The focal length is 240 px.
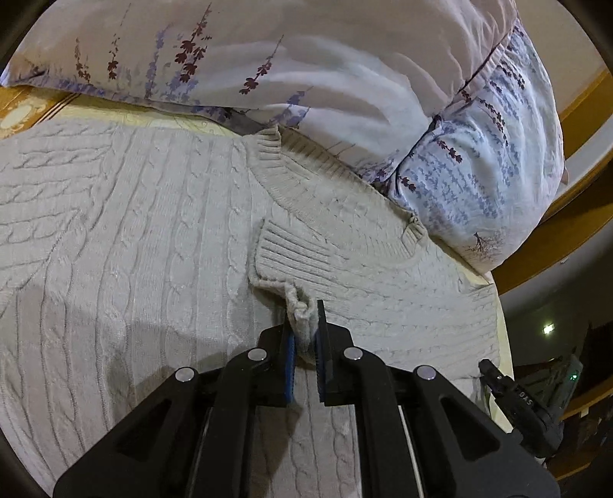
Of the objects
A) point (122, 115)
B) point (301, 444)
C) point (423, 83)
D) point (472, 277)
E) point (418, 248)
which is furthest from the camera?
point (472, 277)

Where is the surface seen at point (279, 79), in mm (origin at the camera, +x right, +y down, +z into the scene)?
(-18, -123, 139)

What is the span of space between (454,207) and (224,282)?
0.890 ft

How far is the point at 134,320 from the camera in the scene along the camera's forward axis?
3.06 inches

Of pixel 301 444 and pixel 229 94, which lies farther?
pixel 229 94

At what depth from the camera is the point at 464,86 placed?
17.8 cm

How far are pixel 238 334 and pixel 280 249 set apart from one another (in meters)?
0.059

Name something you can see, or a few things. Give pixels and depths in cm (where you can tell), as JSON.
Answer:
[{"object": "flowery pillows", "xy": [345, 84], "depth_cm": 14.7}, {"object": "cream cable-knit sweater", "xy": [114, 229]}]

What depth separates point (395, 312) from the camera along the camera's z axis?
179mm

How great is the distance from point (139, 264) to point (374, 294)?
157mm

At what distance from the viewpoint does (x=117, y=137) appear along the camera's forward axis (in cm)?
10.2

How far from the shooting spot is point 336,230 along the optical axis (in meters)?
0.183

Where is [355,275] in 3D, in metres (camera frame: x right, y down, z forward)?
(0.038, 0.020, 0.173)

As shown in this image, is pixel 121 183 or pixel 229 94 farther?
pixel 229 94

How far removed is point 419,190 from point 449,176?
4.1 cm

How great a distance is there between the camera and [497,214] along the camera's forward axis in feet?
0.834

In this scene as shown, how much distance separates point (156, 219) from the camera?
0.340ft

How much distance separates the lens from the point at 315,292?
142 millimetres
